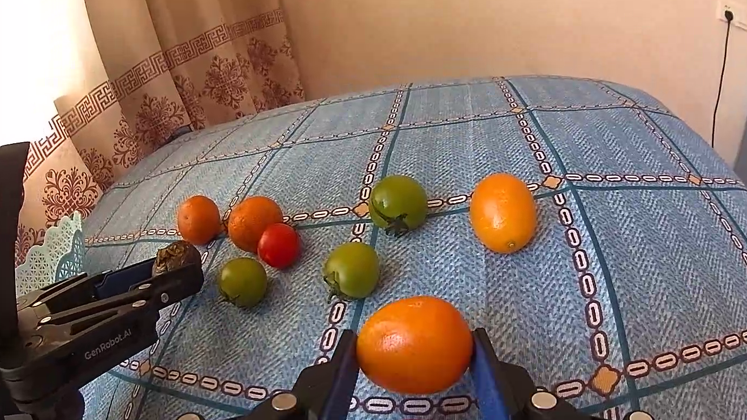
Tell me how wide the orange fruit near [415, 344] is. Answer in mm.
38 mm
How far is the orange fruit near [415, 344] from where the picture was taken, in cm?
9.9 cm
